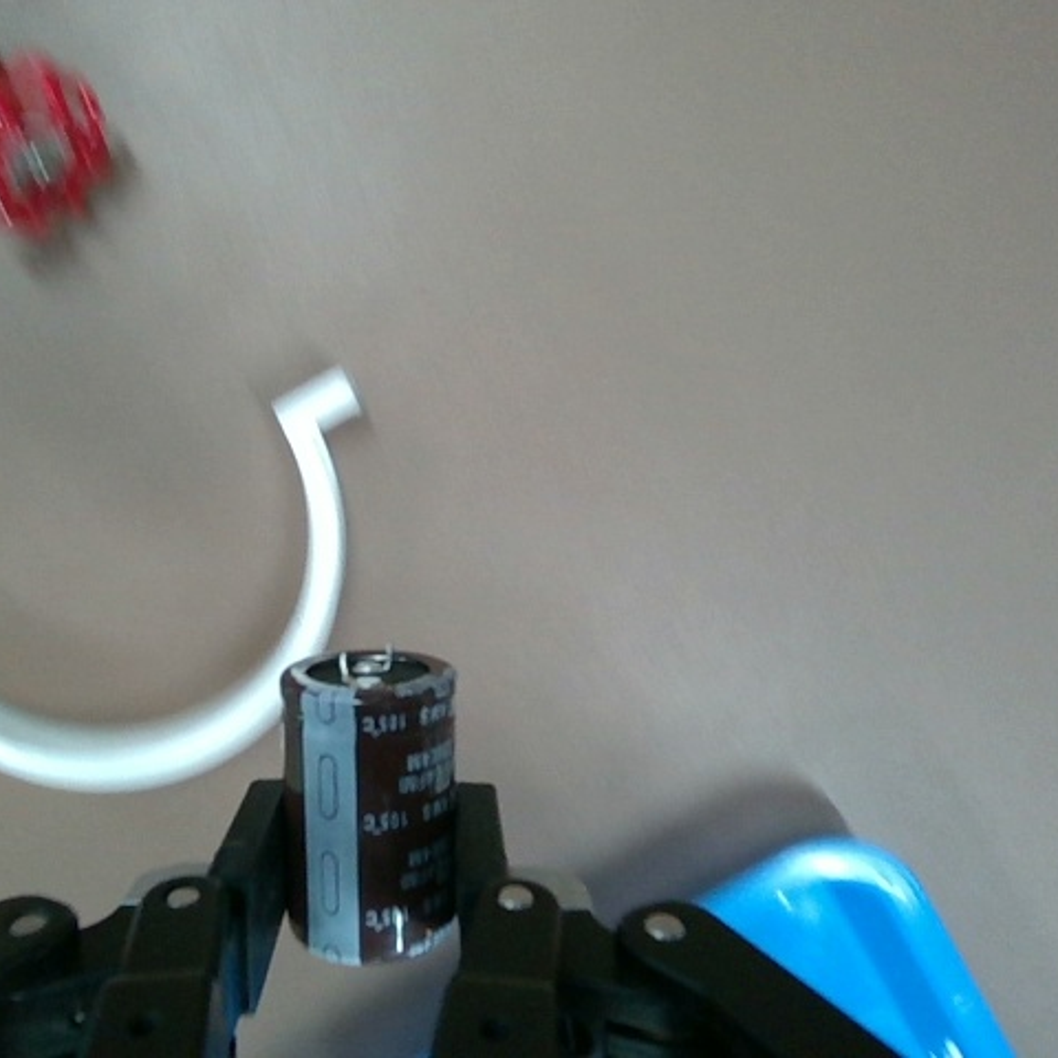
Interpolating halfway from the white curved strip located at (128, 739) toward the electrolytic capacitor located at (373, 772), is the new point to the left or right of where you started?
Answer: right
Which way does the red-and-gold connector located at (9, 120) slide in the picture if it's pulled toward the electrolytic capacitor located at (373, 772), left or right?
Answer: right
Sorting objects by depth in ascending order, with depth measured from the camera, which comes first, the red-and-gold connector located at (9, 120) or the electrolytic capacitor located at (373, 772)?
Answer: the electrolytic capacitor
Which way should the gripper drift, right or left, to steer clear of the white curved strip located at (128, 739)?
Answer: right
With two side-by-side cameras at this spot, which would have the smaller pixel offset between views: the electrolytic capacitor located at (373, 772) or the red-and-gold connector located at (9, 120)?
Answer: the red-and-gold connector
